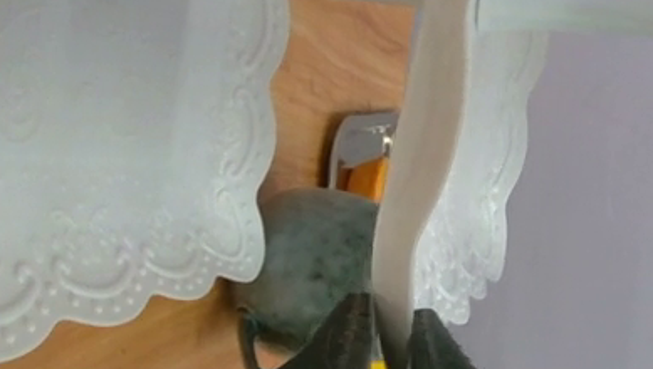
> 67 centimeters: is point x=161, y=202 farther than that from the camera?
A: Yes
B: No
B
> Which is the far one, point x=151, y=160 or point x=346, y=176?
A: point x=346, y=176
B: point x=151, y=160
A
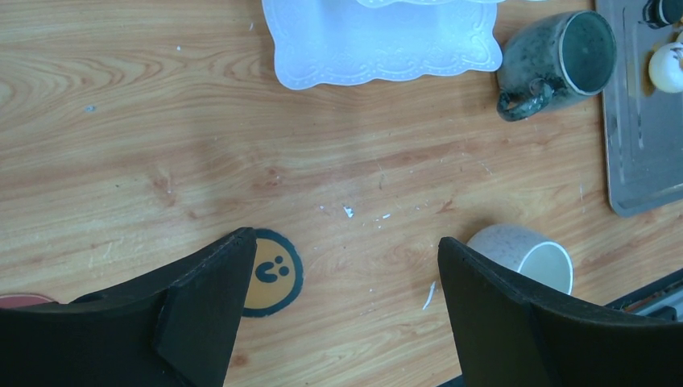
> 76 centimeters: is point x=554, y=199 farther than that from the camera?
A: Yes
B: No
B
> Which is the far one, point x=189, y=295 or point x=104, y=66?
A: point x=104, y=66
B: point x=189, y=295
A
